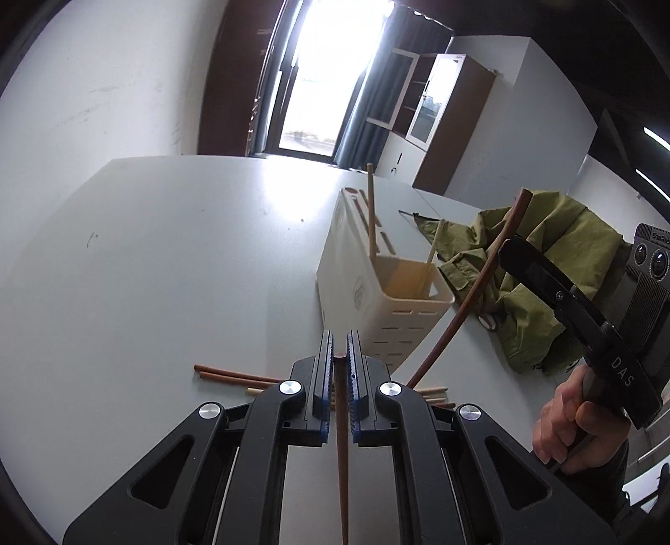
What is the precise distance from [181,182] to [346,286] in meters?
0.56

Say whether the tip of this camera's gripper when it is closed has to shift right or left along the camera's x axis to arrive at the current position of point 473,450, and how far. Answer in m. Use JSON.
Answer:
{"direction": "right", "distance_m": 0.036}

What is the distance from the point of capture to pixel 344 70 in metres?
2.43

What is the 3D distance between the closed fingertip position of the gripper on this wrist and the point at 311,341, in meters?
0.22

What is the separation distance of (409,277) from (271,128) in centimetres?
323.4

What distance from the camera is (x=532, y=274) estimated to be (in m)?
0.11

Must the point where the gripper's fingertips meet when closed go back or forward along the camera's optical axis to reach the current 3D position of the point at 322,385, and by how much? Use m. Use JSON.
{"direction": "back", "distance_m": 0.042}

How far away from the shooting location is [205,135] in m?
1.77

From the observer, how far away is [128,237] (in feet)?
1.20

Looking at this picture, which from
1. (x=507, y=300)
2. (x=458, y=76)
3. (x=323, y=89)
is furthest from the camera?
(x=323, y=89)

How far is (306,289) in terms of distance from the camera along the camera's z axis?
0.41 m

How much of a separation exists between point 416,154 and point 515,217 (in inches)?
98.05

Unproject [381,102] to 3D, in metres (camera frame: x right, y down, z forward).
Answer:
(0.513, -2.098, 2.572)

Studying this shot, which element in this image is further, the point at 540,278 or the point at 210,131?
the point at 210,131

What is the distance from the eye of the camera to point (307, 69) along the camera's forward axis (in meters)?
2.37

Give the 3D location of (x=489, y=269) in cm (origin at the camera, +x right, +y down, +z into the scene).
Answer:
(8.6, -0.4, 13.1)

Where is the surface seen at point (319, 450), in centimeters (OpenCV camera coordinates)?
(-2.1, 18.9, 23.4)

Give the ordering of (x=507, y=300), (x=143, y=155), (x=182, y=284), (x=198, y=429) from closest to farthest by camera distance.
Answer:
(x=198, y=429) < (x=182, y=284) < (x=507, y=300) < (x=143, y=155)

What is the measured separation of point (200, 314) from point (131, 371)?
0.13 meters

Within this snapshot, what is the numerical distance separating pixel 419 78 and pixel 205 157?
2.63 meters

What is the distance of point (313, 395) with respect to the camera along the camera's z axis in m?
0.08

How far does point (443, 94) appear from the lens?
1791mm

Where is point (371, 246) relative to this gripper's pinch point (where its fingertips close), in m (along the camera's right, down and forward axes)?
(0.031, -0.064, 0.113)

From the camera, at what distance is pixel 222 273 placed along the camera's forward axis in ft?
1.25

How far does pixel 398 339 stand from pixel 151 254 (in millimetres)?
412

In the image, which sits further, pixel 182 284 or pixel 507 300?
pixel 507 300

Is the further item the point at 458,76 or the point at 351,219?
the point at 458,76
